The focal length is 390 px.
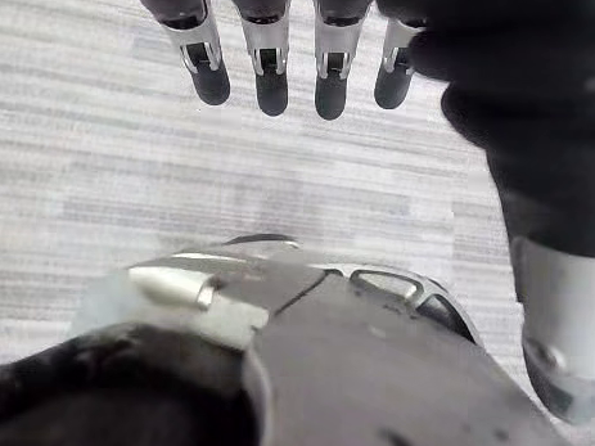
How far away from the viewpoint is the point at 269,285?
0.463ft

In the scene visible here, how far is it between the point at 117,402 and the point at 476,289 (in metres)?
0.64

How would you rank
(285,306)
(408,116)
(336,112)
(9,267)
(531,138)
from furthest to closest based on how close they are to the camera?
(408,116) → (9,267) → (336,112) → (285,306) → (531,138)

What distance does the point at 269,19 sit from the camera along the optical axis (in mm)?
131

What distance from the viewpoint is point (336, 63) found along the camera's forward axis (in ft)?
0.52

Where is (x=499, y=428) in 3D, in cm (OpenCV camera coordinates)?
(4.8, 4.9, 9.3)

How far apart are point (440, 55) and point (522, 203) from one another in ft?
0.11

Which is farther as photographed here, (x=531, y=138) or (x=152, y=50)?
(x=152, y=50)

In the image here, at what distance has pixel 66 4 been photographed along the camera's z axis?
51.4 centimetres

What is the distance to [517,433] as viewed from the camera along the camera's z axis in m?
0.09

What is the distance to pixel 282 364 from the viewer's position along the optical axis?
9.6 centimetres

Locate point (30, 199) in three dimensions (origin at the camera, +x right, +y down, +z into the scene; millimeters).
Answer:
(-330, -29, 502)

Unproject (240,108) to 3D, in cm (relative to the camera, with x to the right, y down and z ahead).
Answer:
(-7.9, -16.3, 55.6)

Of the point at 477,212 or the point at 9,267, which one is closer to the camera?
the point at 9,267

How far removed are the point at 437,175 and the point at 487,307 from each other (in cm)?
23.1

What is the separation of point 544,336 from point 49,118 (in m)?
0.58

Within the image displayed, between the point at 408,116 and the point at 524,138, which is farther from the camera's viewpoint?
the point at 408,116

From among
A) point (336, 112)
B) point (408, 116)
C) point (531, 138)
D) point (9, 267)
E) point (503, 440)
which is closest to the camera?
point (531, 138)

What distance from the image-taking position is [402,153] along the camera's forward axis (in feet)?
2.00

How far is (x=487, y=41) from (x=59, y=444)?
10.1 centimetres

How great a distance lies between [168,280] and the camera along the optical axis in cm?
15.6

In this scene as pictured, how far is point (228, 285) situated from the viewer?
0.14m

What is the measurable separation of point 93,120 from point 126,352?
0.50 m
